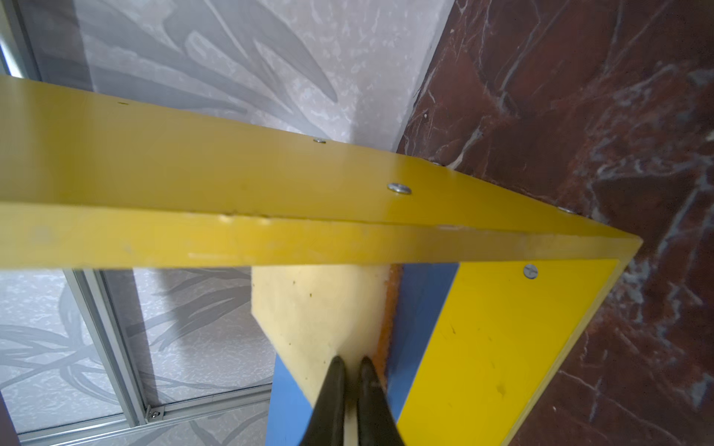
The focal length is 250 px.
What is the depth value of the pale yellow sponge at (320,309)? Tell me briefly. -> Along the camera's viewing axis, the pale yellow sponge at (320,309) is 3.9 in out.
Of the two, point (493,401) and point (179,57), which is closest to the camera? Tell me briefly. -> Of the two, point (493,401) and point (179,57), the one nearest the camera is point (493,401).
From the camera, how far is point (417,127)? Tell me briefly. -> Point (417,127) has a depth from the camera of 12.3 in.
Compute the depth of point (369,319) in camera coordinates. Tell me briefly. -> Looking through the camera, point (369,319) is about 3.3 in away.
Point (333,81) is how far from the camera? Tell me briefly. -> The camera sees point (333,81) at a depth of 12.6 in.
